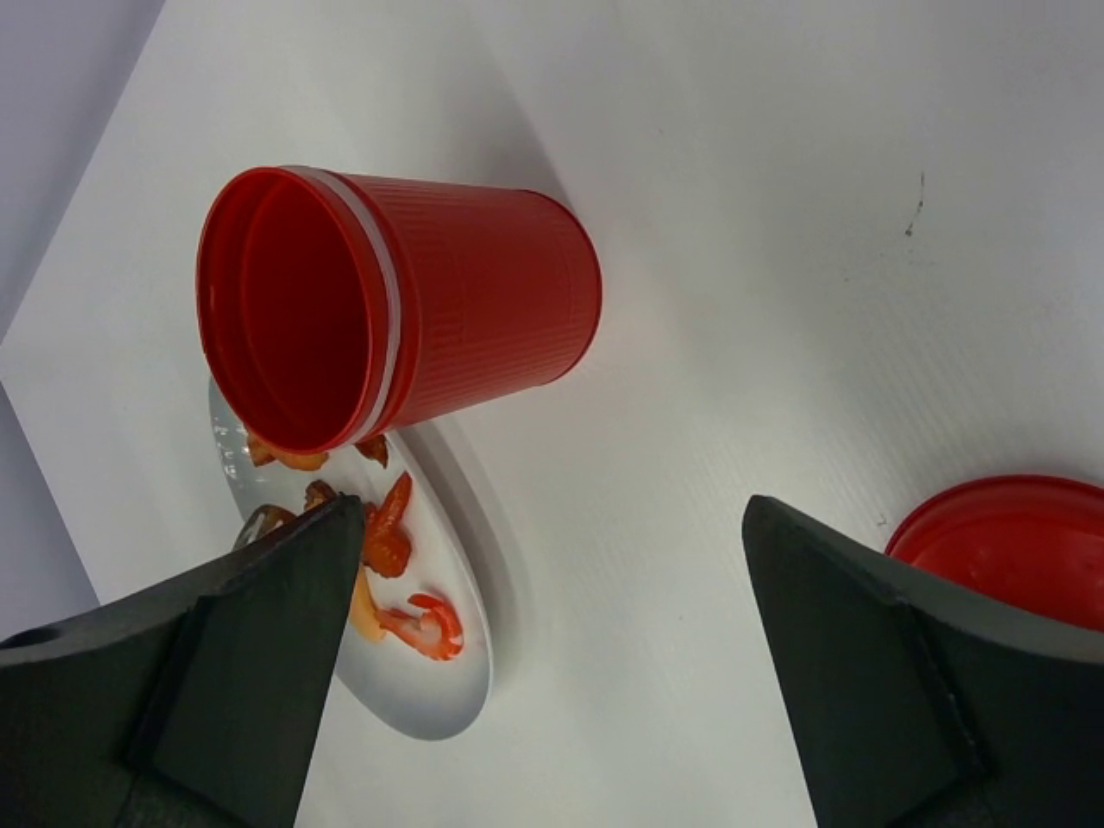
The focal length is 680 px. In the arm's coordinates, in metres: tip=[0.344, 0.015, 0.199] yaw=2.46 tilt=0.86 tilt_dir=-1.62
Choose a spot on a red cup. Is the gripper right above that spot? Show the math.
Red cup: pixel (370, 306)
Where the gripper would land: (789, 390)
Gap right in the image ≈ -0.092 m
Gap up in the image ≈ 0.042 m
Image right, in the arm's axes = (cos(yaw), sin(yaw)) = (cos(2.46), sin(2.46)) = (-0.777, 0.630)
Image up, in the arm's axes = (-sin(yaw), cos(yaw)) = (-0.630, -0.777)
Move = gap right × image right + gap up × image up = -0.092 × (-0.777, 0.630) + 0.042 × (-0.630, -0.777) = (0.045, -0.091) m
Goal = tip + move = (0.344, 0.015) + (0.045, -0.091) = (0.389, -0.076) m
Distance to move = √(0.045² + (-0.091)²) = 0.102 m
Lined up (within 0.02 m)? 0.102 ≥ 0.02, so no
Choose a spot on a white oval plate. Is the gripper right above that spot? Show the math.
White oval plate: pixel (426, 699)
Where the gripper would land: (789, 390)
Gap right in the image ≈ -0.225 m
Gap up in the image ≈ -0.233 m
Image right, in the arm's axes = (cos(yaw), sin(yaw)) = (cos(2.46), sin(2.46)) = (-0.777, 0.630)
Image up, in the arm's axes = (-sin(yaw), cos(yaw)) = (-0.630, -0.777)
Move = gap right × image right + gap up × image up = -0.225 × (-0.777, 0.630) + (-0.233) × (-0.630, -0.777) = (0.322, 0.039) m
Goal = tip + move = (0.344, 0.015) + (0.322, 0.039) = (0.666, 0.054) m
Distance to move = √(0.322² + 0.039²) = 0.324 m
Lined up (within 0.02 m)? 0.324 ≥ 0.02, so no
